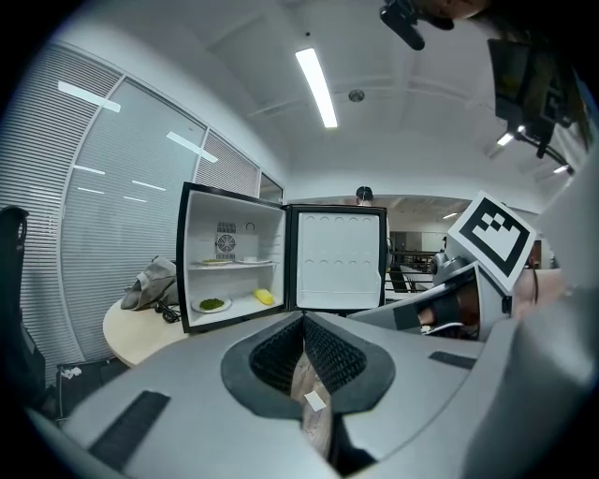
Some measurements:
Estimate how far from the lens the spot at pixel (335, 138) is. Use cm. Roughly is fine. roughly 272 cm
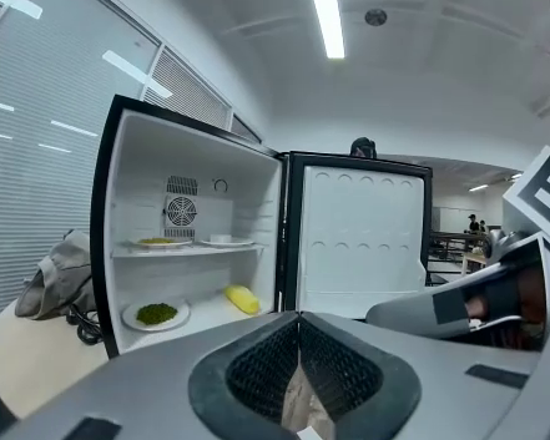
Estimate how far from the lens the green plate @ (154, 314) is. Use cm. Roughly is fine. roughly 37 cm
